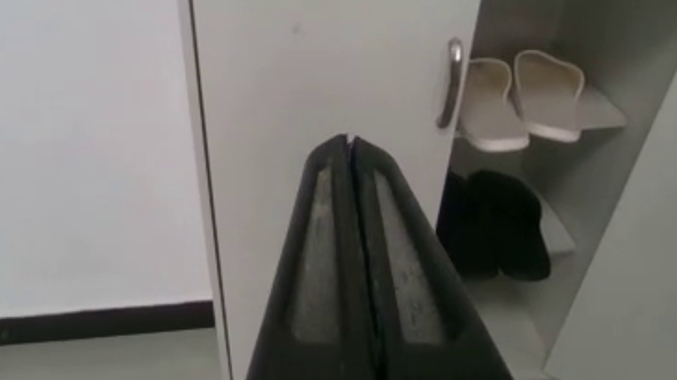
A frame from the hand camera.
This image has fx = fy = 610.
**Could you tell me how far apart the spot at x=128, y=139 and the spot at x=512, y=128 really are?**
From the spot at x=128, y=139 to the spot at x=512, y=128 it is 21.6 inches.

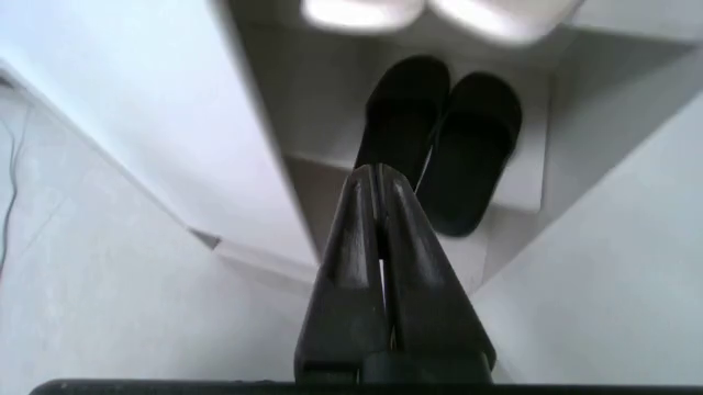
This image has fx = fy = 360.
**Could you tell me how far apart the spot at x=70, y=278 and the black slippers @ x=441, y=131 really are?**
From the spot at x=70, y=278 to the black slippers @ x=441, y=131 it is 35.4 inches.

